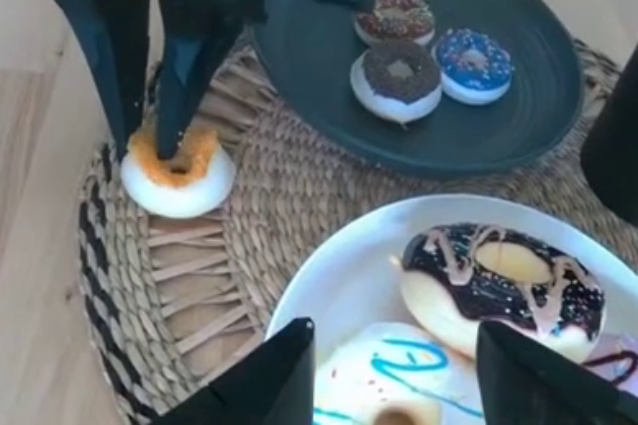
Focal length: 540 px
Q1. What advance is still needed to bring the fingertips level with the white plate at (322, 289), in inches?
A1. around 4.4 inches

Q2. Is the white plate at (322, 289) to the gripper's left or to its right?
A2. left

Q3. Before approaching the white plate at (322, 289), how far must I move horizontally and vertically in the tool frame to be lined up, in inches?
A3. 0.9 inches to the left; 1.4 inches down

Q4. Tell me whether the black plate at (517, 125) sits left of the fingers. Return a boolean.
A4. false

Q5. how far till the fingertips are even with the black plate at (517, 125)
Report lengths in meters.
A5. around 0.215 meters

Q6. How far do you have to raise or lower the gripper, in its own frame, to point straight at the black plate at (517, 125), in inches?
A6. 0.8 inches up

